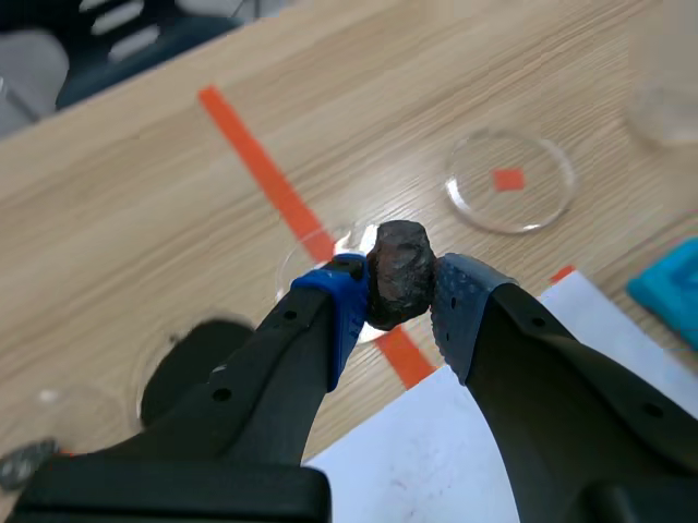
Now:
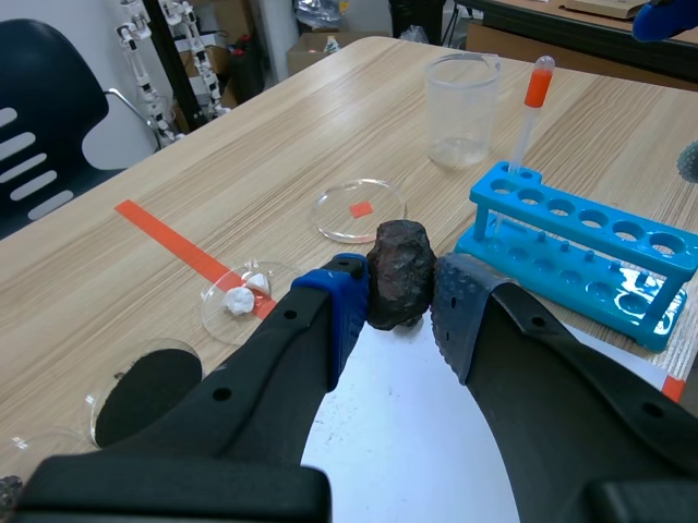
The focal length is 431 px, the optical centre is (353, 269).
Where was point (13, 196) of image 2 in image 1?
[94, 30]
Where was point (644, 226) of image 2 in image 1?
out of view
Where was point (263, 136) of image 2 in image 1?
[394, 26]
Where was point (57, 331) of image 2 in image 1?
[113, 255]
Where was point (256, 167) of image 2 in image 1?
[378, 74]
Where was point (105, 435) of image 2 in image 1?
[150, 416]
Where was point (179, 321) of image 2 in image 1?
[251, 285]
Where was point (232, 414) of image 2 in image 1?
on the gripper
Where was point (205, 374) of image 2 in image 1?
hidden
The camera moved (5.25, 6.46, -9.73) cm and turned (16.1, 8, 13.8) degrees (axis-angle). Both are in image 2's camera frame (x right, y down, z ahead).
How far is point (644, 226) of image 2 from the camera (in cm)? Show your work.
Same point in image 1: out of view, so can't triangulate
Depth by eye ~ 27.5 cm
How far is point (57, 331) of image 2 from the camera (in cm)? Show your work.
Same point in image 1: (113, 255)
Lens distortion: small
Corrected for the turn = (113, 255) rotated by (-16.1, -8, -13.8) degrees = (31, 458)
Shift in y = 458 - 331 = 127 px
Pixels from centre = 458 - 269 = 189 px
Depth = (focal length * move down - pixels from centre * move ahead) / shift = (431 * 6.46 - 189 * (-9.73)) / 127 = (2784.26 - (-1838.97)) / 127 = 4623.23 / 127 = 36.4 cm
